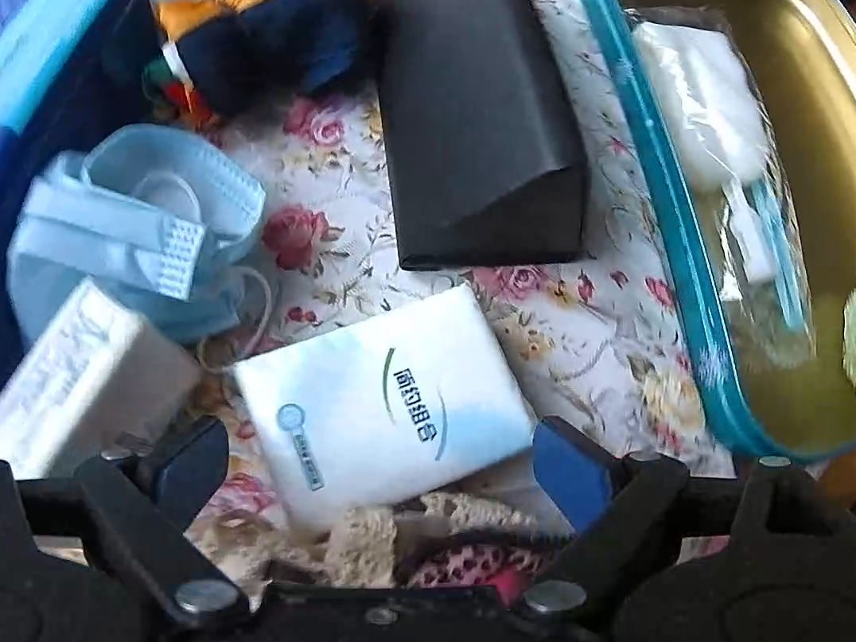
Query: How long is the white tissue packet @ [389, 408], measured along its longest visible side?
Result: 65 mm.
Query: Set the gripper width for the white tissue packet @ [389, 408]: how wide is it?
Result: 46 mm.
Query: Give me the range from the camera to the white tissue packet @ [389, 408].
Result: 145 mm.
